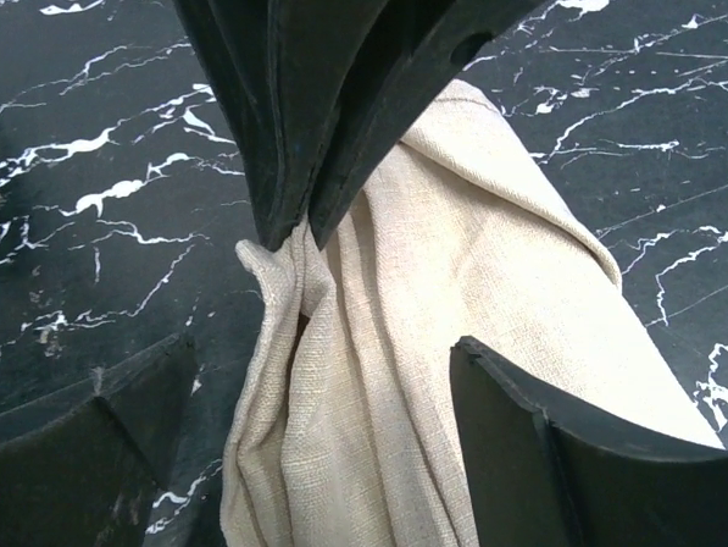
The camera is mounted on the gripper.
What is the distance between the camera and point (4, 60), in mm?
265 mm
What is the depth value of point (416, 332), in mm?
182 mm
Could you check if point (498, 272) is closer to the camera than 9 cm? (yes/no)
no
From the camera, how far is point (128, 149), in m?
0.237 m
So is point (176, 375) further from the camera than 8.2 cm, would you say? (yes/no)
yes
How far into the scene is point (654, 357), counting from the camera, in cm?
17.8 cm
